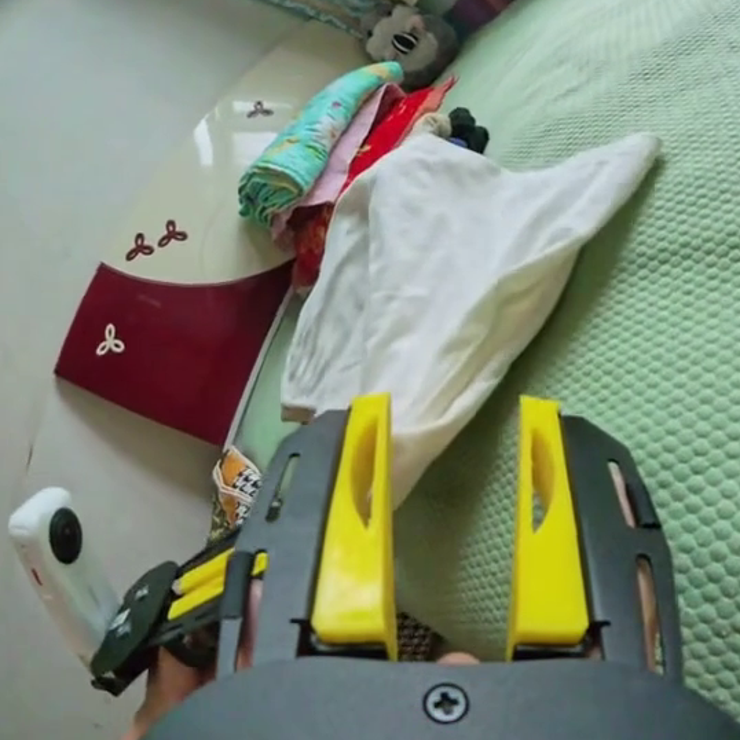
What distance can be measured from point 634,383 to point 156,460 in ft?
3.602

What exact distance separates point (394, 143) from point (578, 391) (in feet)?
2.812

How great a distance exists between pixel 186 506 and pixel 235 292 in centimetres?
58.1

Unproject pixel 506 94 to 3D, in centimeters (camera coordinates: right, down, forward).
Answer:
(16.8, -38.9, 44.1)

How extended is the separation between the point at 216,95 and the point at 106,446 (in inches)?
44.20

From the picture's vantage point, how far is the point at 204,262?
3.251ft

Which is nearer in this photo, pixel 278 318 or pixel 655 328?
pixel 655 328

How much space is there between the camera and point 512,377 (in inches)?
8.26

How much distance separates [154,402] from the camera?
91.7 cm

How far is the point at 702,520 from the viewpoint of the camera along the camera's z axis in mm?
88

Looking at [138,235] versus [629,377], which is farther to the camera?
[138,235]

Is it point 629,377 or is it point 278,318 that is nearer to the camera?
point 629,377

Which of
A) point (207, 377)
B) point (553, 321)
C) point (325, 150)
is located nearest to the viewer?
point (553, 321)

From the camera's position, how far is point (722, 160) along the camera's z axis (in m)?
0.124

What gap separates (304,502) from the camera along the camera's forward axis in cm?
8.2

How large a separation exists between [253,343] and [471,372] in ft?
2.912

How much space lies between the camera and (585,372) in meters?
0.164

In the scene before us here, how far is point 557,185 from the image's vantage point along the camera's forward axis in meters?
0.212

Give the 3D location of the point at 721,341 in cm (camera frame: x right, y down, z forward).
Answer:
(13.1, -1.5, 10.6)

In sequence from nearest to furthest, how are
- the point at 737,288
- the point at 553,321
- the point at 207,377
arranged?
1. the point at 737,288
2. the point at 553,321
3. the point at 207,377

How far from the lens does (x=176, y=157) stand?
1.028 meters

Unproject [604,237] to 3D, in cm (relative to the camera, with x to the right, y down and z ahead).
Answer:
(12.9, -7.9, 18.5)

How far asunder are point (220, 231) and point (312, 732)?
1.141 m
